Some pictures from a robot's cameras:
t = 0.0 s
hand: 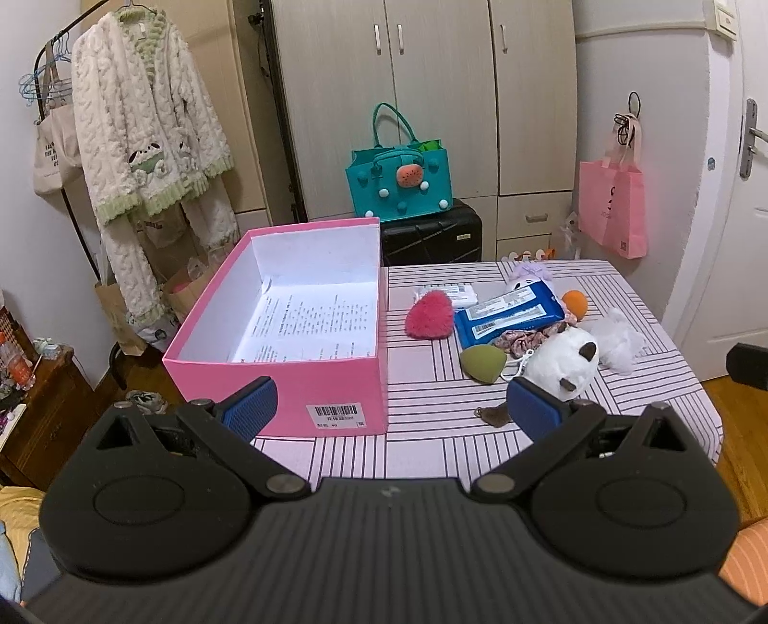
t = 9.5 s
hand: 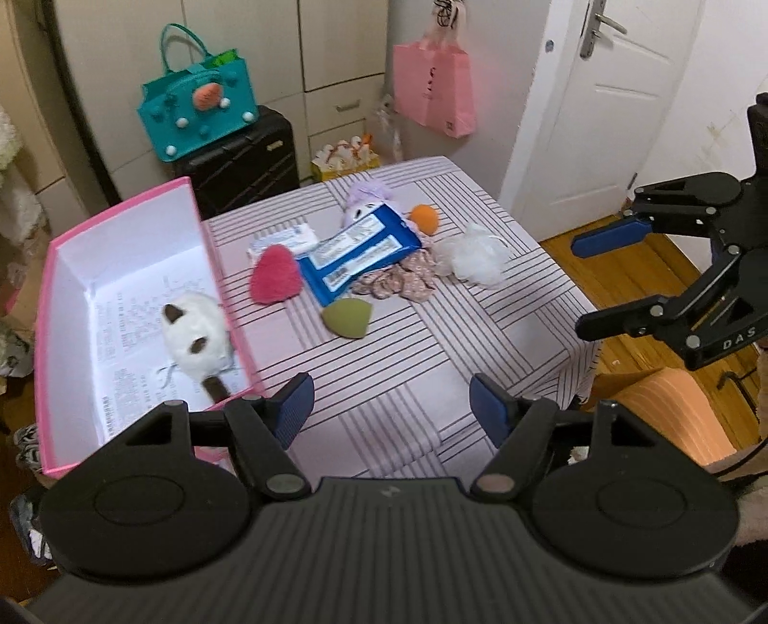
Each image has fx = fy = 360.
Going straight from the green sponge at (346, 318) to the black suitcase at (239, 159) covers seventy-three centimetres.
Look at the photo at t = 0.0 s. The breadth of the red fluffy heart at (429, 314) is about six centimetres.
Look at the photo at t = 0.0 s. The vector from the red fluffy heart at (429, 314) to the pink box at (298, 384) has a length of twenty centimetres.
